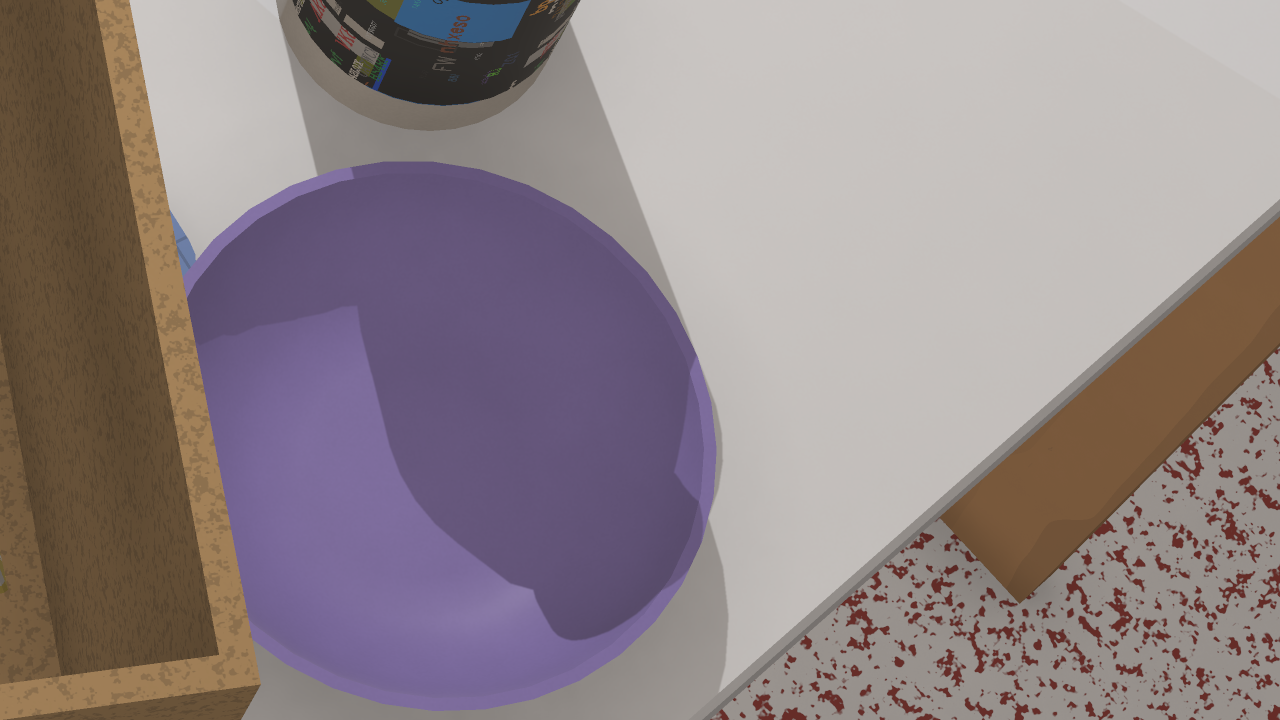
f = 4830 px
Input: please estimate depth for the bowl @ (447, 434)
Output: 1115 mm
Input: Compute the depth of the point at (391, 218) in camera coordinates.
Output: 1116 mm
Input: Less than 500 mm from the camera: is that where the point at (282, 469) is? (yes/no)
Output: No
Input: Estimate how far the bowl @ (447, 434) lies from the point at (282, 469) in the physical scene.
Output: 40 mm
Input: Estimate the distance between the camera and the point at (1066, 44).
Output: 1197 mm
